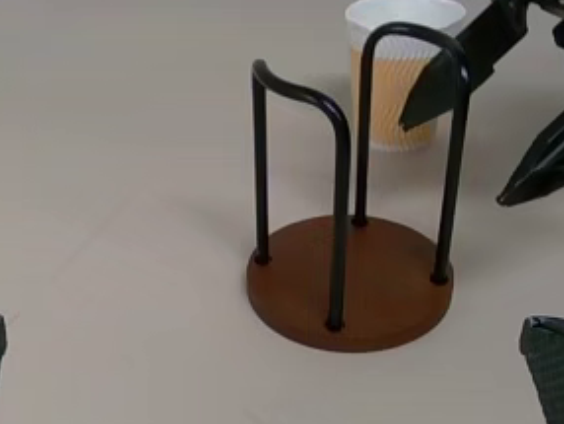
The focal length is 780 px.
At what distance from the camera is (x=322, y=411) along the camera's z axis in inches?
12.75

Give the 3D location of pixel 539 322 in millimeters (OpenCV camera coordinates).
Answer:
(33, 14, 105)

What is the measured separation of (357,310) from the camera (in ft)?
1.186

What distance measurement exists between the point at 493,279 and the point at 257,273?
0.374 feet

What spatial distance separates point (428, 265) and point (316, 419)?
0.351 feet

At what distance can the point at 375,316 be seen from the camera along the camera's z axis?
1.171 ft

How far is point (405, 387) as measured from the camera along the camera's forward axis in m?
0.336

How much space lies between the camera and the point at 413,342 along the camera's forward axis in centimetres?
35.8

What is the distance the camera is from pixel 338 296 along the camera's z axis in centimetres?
34.0

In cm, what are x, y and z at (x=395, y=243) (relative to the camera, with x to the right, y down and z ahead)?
(5.6, 1.7, 40.7)

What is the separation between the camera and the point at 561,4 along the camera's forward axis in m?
0.342

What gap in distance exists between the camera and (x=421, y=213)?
436 millimetres

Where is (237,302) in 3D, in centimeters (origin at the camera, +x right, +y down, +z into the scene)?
(-2.2, 4.4, 37.7)

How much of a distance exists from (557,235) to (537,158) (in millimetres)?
106

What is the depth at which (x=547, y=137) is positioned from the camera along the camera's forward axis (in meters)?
0.332
